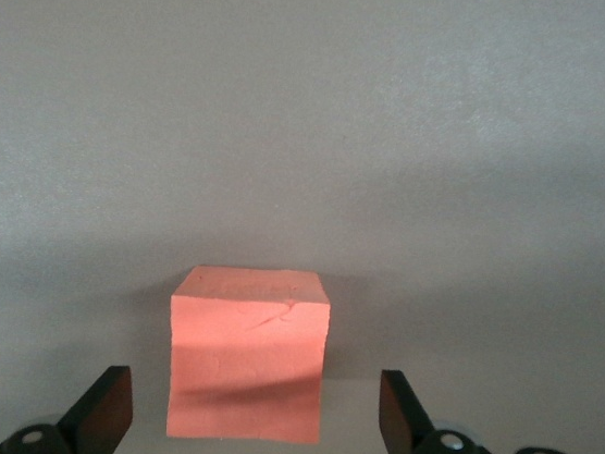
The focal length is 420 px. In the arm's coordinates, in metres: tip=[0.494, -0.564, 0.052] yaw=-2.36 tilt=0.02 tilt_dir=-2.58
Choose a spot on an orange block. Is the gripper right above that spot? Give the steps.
Orange block: at (249, 328)
Where the gripper would land: (257, 387)
Gap right in the picture ≈ -0.002 m
Gap up in the picture ≈ 0.025 m
Picture right, in the arm's axes = (cos(yaw), sin(yaw)) = (cos(-2.36), sin(-2.36)) = (-0.710, -0.704)
Picture up, in the arm's axes = (-sin(yaw), cos(yaw)) = (0.704, -0.710)
Move = gap right * picture right + gap up * picture up = -0.002 * (-0.710, -0.704) + 0.025 * (0.704, -0.710) = (0.019, -0.016) m
New position = tip + move = (0.494, -0.564) + (0.019, -0.016) = (0.513, -0.580) m
Distance to move = sqrt(0.019^2 + (-0.016)^2) = 0.025 m
Lined up (within 0.02 m)? 0.025 >= 0.02, so no
